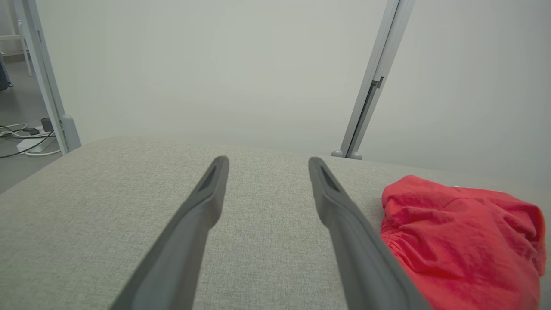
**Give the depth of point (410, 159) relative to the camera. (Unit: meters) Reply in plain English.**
In this image, the depth of point (410, 159) is roughly 0.754 meters.

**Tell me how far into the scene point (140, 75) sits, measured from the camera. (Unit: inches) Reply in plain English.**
The camera is separated from point (140, 75) by 24.9 inches.

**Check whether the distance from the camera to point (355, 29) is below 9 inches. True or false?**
False

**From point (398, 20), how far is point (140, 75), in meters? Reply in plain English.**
The direct distance between point (398, 20) and point (140, 75) works out to 0.762 meters.

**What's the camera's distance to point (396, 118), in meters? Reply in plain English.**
From where the picture was taken, point (396, 118) is about 0.683 meters away.

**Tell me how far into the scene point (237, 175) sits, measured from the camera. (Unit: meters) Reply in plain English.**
Point (237, 175) appears at a camera distance of 0.331 meters.

